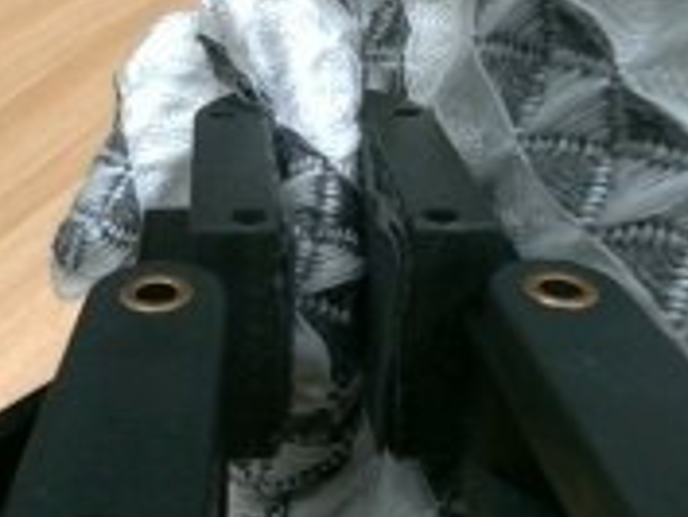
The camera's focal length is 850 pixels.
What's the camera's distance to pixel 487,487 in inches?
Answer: 3.1 in
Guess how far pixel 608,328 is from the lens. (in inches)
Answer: 2.9 in
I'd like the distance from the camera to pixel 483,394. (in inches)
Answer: 3.3 in
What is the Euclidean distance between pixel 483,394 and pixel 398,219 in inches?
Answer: 0.7 in
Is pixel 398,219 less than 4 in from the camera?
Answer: yep
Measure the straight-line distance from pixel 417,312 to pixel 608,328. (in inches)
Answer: 0.7 in
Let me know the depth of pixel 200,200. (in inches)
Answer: 3.3 in
